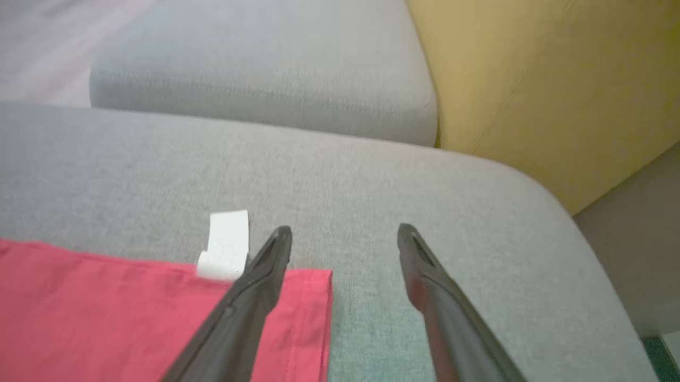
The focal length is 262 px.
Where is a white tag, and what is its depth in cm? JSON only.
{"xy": [225, 243], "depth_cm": 17.4}
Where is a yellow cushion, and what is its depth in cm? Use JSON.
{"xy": [531, 80], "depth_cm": 30.2}
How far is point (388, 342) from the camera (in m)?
0.155
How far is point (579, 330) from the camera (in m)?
0.188
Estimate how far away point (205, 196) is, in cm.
19.6
